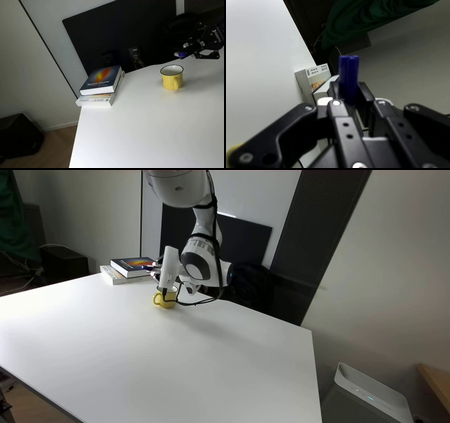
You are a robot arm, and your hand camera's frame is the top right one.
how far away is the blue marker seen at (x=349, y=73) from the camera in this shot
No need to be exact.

Estimated at 15 cm.

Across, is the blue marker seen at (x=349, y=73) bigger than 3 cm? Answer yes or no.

no

